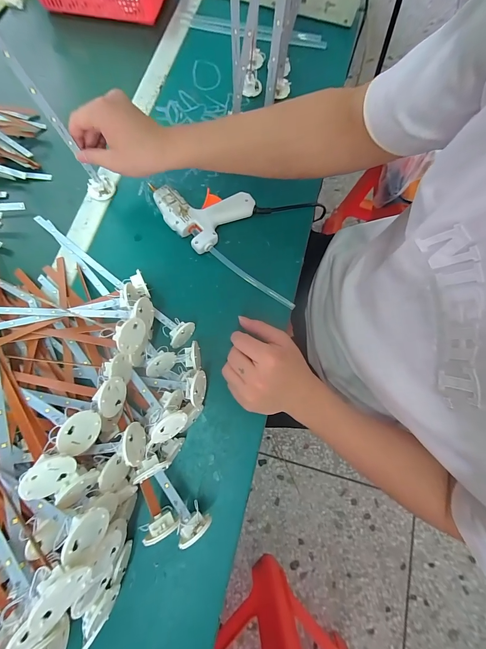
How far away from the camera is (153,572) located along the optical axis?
0.300m

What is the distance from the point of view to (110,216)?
415mm

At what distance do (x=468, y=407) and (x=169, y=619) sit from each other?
376 millimetres

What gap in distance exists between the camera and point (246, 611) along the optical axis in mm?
815

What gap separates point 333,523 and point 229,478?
36.49 inches

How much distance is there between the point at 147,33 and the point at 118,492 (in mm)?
804

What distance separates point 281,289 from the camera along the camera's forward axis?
39.5 centimetres

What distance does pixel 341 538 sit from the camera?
1.000m

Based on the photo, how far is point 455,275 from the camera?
23.7 cm

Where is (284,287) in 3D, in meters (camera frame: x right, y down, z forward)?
(0.057, -0.052, 0.397)

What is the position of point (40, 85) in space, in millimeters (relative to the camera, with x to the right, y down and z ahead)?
(-421, -493, 571)

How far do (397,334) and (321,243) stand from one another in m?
0.354

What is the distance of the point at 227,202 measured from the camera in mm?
398

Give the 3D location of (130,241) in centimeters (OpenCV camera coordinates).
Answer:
(-16.4, -12.0, 40.3)

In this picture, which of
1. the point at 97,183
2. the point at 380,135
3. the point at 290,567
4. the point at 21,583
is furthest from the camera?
the point at 290,567

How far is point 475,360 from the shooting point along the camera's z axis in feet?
0.701

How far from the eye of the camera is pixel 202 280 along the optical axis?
1.286ft

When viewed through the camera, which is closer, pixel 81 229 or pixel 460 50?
pixel 460 50

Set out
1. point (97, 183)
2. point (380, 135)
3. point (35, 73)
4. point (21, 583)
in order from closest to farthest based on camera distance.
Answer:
1. point (21, 583)
2. point (380, 135)
3. point (97, 183)
4. point (35, 73)

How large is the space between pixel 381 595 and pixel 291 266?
4.112 ft

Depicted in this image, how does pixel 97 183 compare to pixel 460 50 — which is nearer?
pixel 460 50

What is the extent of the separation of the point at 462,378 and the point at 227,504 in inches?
10.60

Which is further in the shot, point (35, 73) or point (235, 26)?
point (35, 73)
